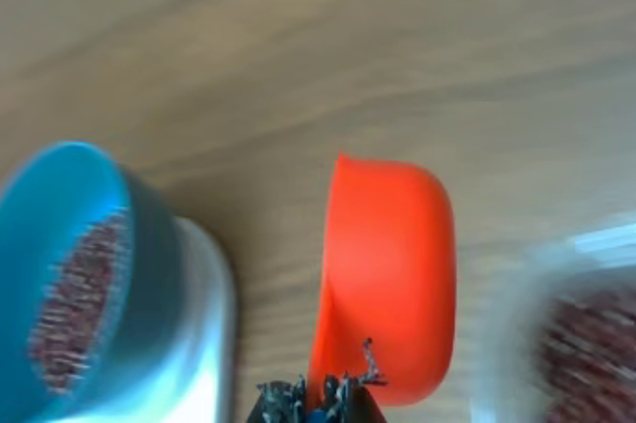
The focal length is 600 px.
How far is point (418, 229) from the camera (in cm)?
13.8
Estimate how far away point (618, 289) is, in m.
0.23
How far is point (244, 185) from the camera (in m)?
0.42
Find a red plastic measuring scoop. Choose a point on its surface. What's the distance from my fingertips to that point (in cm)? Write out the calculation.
Where the fingertips would meet: pixel (332, 415), depth ≈ 9.5 cm
Red plastic measuring scoop: pixel (389, 259), depth ≈ 13.4 cm
Forward = object depth − fingertip depth = 13.4 − 9.5 = 3.9 cm
Right of the fingertips ≈ 1.3 cm
Down from the fingertips ≈ -2.0 cm
Total distance = √(forward² + right² + down²) = √(3.9² + 1.3² + (-2.0)²) = 4.6 cm
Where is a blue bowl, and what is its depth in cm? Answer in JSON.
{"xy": [69, 187], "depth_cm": 40.1}
